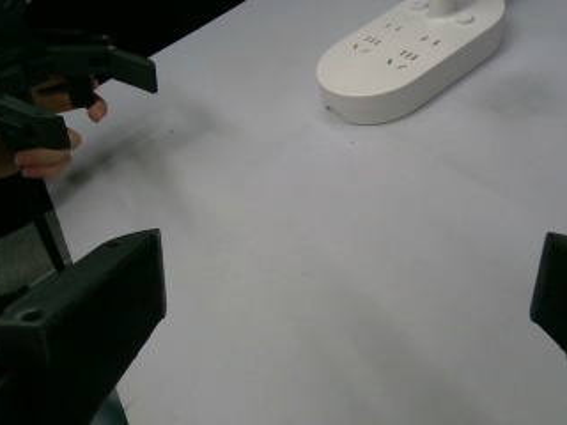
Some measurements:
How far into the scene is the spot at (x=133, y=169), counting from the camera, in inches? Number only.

15.1

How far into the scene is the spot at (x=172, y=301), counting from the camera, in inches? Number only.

10.6

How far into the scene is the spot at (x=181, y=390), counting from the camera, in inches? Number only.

8.9

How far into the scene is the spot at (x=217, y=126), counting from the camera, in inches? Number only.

15.0

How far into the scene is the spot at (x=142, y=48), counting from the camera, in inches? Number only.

25.7

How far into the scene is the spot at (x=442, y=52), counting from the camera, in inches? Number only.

11.6

